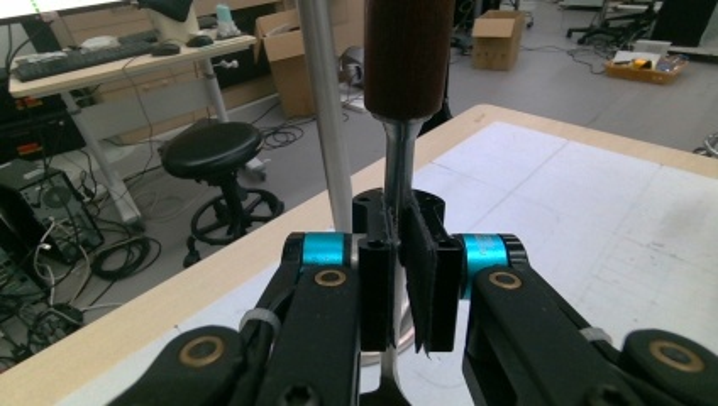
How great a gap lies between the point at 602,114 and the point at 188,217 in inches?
91.75

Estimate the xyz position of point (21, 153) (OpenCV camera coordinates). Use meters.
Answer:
(-1.916, -0.284, 2.067)

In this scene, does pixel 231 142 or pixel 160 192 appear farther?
pixel 160 192

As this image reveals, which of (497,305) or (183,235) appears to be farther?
(183,235)

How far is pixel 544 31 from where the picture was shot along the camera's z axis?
3.82 meters

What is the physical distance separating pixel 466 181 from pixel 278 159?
5.239 feet

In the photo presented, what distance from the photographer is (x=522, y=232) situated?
1.391ft

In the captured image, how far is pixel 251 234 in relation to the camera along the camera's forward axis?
464mm

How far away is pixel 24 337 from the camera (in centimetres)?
114.0

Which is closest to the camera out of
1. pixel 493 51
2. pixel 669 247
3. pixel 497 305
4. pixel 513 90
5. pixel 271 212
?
pixel 497 305

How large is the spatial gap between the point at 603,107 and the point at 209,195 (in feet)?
7.62

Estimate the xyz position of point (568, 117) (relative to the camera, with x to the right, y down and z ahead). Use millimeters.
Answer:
(1229, -505, 2153)

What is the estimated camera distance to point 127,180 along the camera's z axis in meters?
1.92

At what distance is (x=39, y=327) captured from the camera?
1.16 meters

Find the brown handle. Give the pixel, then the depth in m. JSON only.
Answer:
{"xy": [407, 56], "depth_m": 0.083}

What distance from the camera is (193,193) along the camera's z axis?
69.96 inches

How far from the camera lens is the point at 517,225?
434 millimetres

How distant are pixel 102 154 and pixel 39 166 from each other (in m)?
0.31
